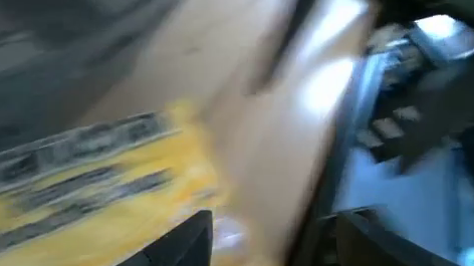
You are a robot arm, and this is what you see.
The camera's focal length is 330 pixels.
If we only count the gripper's forward direction, how far is the packet @ [49, 192] from the fingertips? Round it. Write numbers in words.
Answer:
three centimetres
Tell me which way, left or right, the TCP should go for the packet @ [49, 192].
Answer:
left
